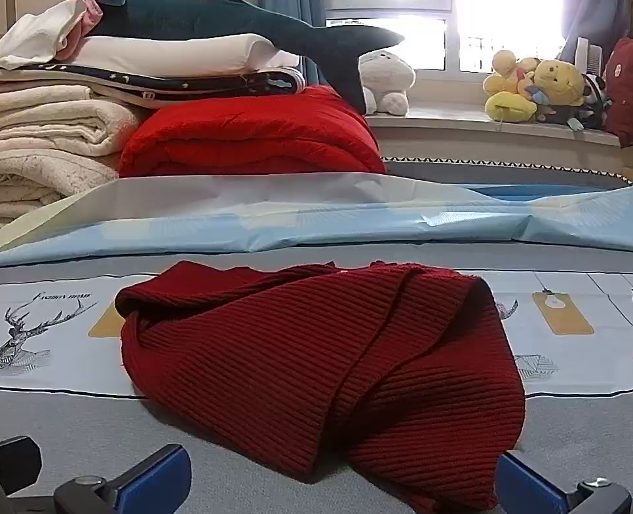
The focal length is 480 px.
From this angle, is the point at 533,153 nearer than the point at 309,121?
No

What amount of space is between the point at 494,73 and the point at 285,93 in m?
0.868

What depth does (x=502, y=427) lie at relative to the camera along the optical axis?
330 millimetres

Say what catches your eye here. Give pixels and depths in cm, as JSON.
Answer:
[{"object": "dark red ribbed knit garment", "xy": [323, 370], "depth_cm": 38.3}]

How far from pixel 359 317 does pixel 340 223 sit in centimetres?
51.9

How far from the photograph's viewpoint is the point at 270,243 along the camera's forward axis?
87.6cm

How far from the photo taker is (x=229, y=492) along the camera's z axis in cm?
35.8

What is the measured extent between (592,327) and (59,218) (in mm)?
1015

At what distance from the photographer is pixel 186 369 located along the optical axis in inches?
17.54

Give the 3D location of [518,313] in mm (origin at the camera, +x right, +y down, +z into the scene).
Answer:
(265, 68, 607)

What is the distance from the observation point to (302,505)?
34.1 centimetres

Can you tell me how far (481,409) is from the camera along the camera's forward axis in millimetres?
340

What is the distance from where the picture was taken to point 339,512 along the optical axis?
13.12 inches

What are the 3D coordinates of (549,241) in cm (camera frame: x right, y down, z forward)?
(42.4, -3.9, 83.3)

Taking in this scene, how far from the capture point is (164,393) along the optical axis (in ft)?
1.466

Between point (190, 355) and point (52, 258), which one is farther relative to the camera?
point (52, 258)

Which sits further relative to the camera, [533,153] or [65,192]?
[533,153]

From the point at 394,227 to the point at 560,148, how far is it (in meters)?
0.868
